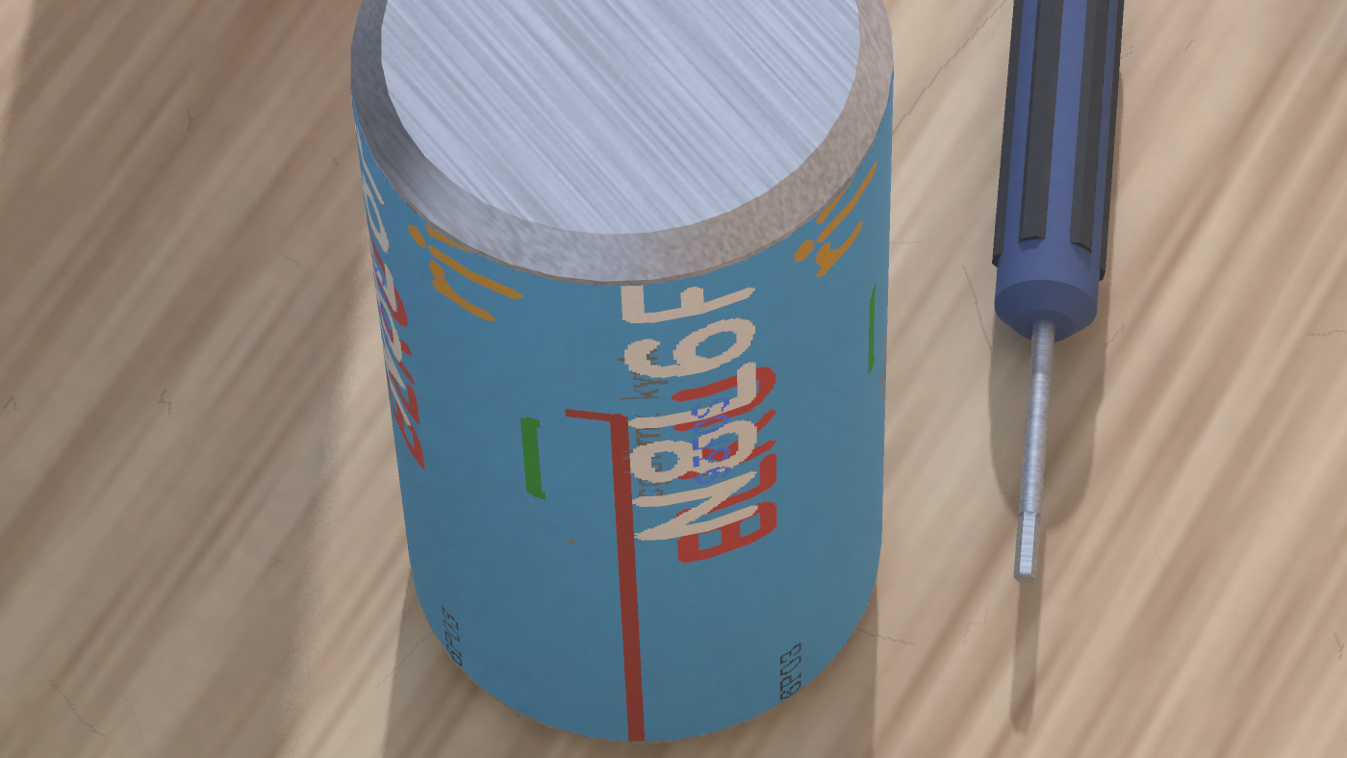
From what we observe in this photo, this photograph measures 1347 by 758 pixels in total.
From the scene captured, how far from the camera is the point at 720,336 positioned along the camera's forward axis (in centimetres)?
62.6

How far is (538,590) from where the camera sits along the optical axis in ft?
2.223

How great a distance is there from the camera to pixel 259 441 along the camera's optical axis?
0.740 m

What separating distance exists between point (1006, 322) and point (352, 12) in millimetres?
114

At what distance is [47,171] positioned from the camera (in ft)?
2.514

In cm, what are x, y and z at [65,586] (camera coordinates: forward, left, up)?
(72.8, 8.5, -2.9)

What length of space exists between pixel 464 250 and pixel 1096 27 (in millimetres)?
170

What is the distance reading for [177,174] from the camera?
2.512ft

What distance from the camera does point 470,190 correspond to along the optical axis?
0.614 metres

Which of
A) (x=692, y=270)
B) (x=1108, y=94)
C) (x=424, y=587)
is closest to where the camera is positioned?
(x=692, y=270)

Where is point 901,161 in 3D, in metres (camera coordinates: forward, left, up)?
(0.764, -0.034, 0.032)

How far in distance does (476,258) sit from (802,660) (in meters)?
0.111

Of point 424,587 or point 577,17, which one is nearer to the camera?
point 577,17

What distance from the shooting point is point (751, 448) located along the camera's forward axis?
0.650 m

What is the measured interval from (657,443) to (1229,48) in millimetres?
167

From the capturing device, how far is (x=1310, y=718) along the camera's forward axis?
0.713 meters
